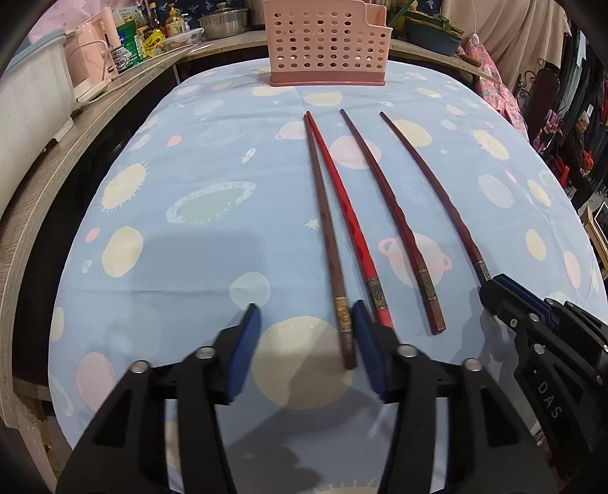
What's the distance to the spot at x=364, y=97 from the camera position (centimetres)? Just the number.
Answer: 25.8
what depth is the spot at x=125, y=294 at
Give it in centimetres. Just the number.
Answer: 12.9
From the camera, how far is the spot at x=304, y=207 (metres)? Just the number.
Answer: 0.162
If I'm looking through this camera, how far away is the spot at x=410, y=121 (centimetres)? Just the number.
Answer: 22.9
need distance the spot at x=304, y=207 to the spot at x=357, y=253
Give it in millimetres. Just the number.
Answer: 50
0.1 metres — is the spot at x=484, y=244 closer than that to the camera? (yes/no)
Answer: No
